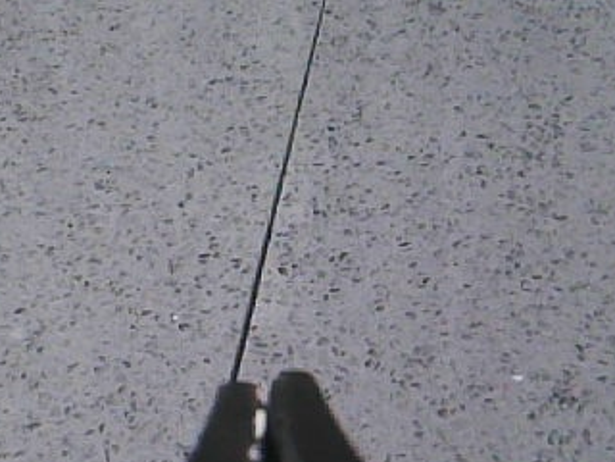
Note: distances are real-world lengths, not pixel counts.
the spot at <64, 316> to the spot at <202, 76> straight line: 10.8 cm
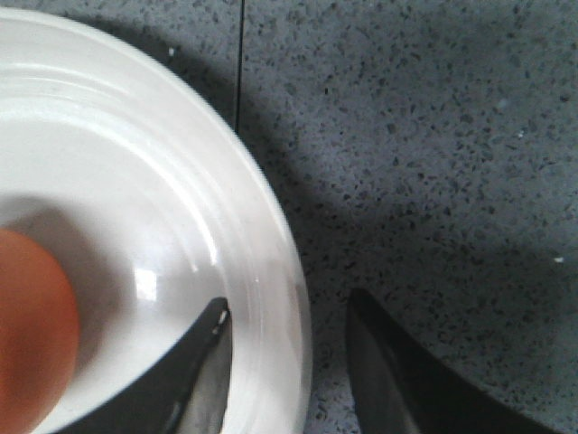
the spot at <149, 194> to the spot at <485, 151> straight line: 11.8 cm
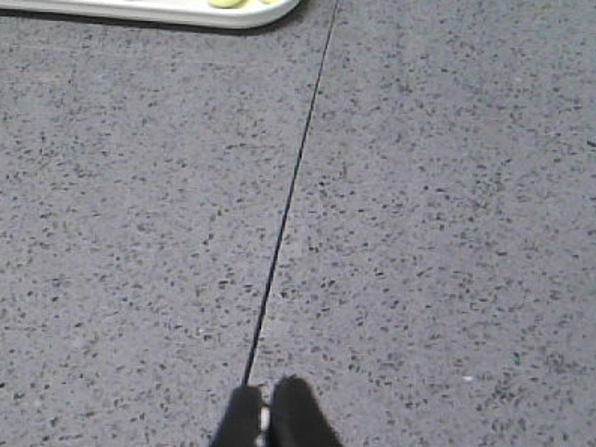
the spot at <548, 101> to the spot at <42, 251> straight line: 23.6 cm
